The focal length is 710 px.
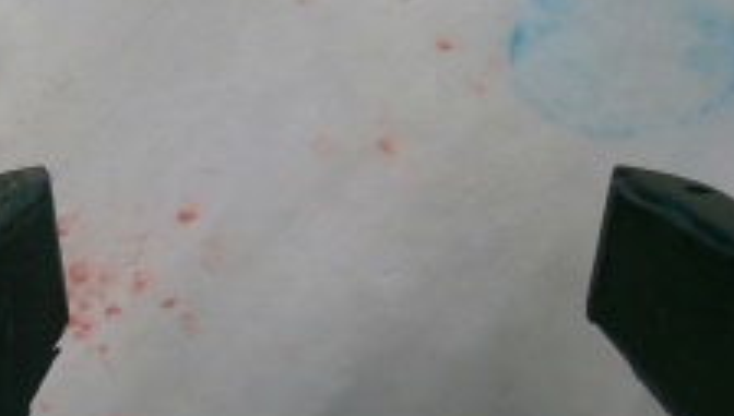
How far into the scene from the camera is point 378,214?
14.6 centimetres

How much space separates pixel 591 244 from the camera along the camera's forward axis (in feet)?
0.439

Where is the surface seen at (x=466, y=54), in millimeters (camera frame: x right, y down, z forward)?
(22, -34, 164)

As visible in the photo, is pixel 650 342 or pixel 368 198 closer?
pixel 650 342

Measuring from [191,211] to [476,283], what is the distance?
0.064 meters

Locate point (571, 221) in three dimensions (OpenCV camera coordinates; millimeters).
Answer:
(38, 3, 137)

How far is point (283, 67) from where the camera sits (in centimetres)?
17.3

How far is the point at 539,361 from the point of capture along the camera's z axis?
124mm

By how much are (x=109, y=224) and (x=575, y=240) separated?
10.0cm

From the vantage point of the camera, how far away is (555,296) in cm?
13.0

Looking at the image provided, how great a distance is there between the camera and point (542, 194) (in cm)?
14.1

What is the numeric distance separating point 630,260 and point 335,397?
5.8 centimetres

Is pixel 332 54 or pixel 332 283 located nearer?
pixel 332 283

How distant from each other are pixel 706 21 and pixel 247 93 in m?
0.099

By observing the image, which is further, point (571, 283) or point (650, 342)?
point (571, 283)

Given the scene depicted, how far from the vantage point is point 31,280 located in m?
0.090

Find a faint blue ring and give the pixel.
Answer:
[630, 44]

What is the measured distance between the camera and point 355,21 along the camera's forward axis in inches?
6.95
